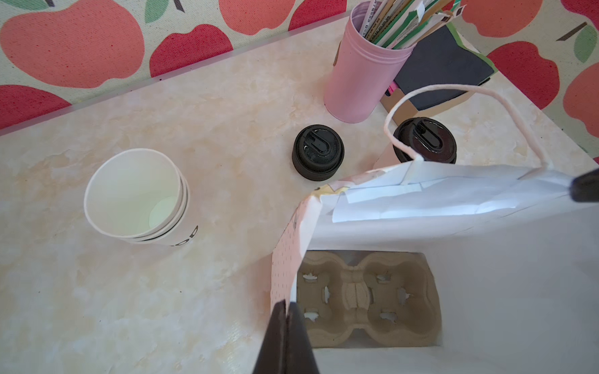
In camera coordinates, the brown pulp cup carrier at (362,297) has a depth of 30.1 cm.
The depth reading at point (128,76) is 42.6 cm.
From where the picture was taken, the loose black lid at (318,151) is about 38.4 cm away.
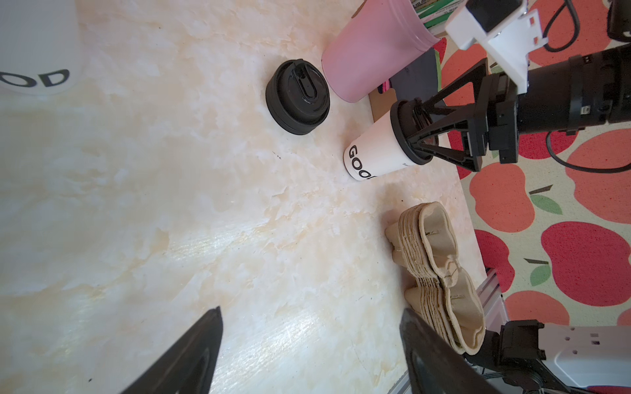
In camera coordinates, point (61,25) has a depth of 14.3 cm.
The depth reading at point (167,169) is 22.1 cm.
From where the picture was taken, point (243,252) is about 24.8 cm away.
